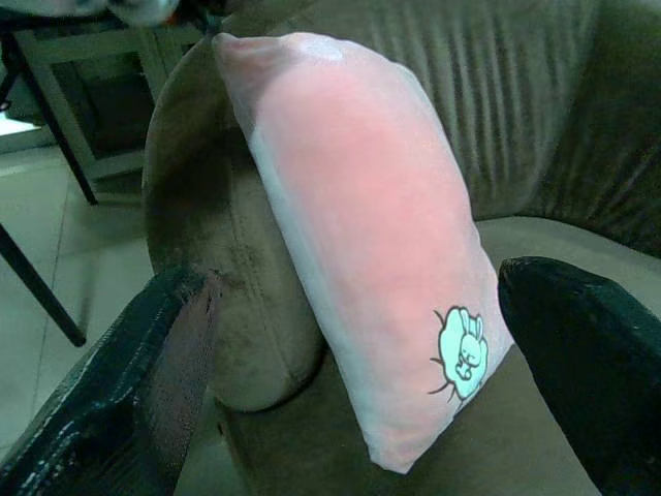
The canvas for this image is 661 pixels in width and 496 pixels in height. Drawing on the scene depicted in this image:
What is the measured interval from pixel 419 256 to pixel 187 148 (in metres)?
0.23

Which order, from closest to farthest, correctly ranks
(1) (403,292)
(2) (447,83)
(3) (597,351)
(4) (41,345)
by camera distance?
(3) (597,351) < (1) (403,292) < (2) (447,83) < (4) (41,345)

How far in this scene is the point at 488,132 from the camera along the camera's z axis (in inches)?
23.72

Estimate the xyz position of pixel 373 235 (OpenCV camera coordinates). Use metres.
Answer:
(0.033, -0.007, 0.330)

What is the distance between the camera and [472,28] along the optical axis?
561 millimetres

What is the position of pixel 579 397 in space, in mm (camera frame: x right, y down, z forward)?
(45, 27, 76)

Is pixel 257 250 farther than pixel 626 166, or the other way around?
pixel 626 166

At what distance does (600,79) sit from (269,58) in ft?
1.58

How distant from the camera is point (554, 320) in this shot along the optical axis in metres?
0.08

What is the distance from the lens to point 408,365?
1.080ft

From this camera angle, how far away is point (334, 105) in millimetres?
343

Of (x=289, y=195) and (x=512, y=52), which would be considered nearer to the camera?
(x=289, y=195)

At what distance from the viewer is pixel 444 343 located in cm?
33.9

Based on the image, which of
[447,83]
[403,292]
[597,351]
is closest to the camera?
[597,351]

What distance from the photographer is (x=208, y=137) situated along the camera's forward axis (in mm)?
391

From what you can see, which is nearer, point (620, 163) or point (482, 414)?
point (482, 414)

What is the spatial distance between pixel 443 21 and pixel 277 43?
11.95 inches

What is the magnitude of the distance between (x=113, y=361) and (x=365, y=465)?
1.248 ft

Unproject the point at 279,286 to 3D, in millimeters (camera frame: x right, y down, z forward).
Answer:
(-48, 39, 391)

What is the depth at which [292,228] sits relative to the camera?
346mm

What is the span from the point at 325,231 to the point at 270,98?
11.8 cm

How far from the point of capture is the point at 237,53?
347mm

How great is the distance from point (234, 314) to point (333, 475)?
0.17m
